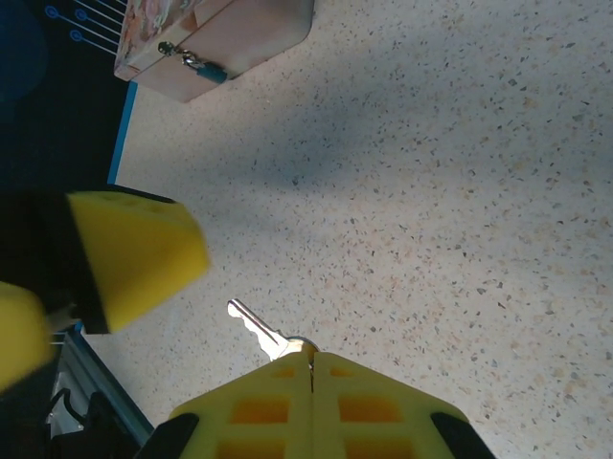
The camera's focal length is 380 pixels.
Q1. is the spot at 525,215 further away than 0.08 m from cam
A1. yes

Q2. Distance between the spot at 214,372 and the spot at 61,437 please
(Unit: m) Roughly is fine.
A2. roughly 0.22 m

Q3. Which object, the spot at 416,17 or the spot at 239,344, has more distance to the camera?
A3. the spot at 239,344

